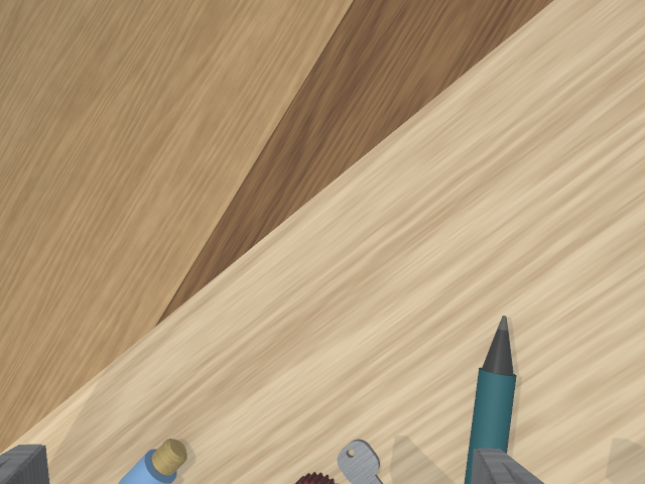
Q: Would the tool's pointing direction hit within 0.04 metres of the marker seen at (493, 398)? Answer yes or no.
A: No
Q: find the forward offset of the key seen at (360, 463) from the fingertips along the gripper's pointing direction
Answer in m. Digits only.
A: 0.130
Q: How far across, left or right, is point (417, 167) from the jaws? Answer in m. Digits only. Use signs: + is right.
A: 0.059
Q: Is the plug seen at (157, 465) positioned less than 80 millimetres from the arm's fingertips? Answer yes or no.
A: No
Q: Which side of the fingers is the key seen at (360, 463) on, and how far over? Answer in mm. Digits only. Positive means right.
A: 30
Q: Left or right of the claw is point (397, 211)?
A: right
